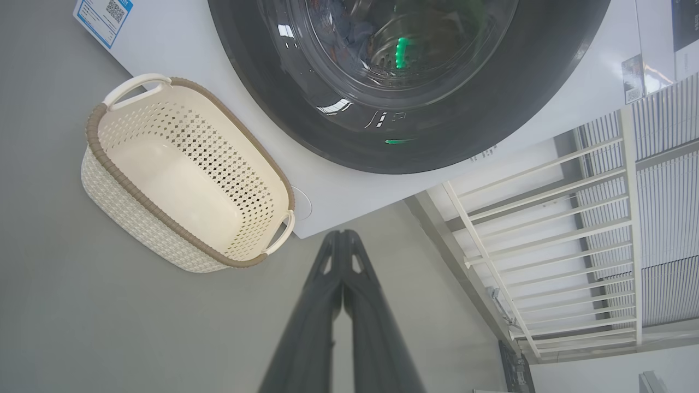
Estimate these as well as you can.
[request] Before the grasp: does the cream basket fit within a 6 inches grip aperture? Answer yes or no.
[reply] no
